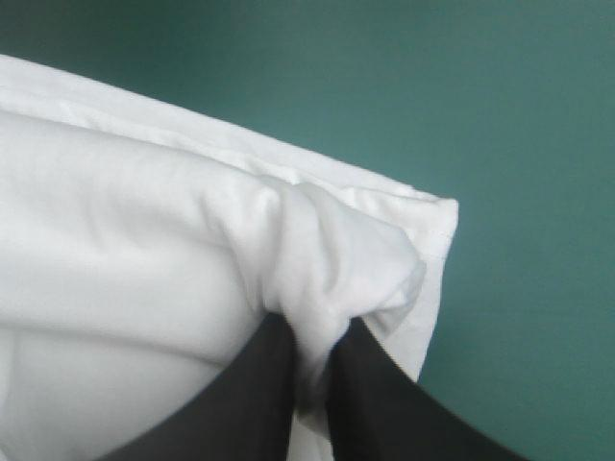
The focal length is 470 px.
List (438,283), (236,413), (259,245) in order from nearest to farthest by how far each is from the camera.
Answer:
1. (236,413)
2. (259,245)
3. (438,283)

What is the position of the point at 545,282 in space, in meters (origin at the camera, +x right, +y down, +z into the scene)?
(0.082, 0.026, 0.164)

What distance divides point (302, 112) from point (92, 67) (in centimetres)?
7.5

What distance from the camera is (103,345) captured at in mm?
141

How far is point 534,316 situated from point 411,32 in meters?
0.11

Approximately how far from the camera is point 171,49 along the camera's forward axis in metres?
0.17

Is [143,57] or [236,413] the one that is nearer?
[236,413]

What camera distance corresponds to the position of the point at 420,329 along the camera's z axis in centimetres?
15.5

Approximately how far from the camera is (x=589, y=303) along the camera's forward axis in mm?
164

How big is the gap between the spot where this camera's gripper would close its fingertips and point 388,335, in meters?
0.04

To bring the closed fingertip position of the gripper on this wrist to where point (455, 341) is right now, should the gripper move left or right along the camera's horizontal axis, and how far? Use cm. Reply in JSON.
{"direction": "right", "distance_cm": 4.9}

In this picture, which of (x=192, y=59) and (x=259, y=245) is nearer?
(x=259, y=245)

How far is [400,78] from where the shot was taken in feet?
0.55

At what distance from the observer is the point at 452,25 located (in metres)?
0.17

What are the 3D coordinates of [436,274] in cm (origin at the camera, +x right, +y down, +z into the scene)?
(4.2, 2.2, 15.5)

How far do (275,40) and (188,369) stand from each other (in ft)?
0.37

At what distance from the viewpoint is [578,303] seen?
16.4 centimetres

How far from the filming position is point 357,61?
169 millimetres

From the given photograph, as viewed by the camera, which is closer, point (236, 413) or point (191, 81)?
point (236, 413)

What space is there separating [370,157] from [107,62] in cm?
9.9

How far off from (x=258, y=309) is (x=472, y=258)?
78mm

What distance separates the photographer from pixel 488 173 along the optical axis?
0.546 feet

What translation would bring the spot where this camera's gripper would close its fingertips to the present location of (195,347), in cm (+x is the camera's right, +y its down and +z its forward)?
(-3.3, 0.8, 1.5)

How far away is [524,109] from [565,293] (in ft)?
0.21

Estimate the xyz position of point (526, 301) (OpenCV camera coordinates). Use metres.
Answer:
(0.075, 0.032, 0.164)

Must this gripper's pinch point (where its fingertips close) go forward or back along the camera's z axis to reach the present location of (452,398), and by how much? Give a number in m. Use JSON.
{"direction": "forward", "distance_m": 0.039}

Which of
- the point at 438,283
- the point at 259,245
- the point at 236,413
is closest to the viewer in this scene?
the point at 236,413
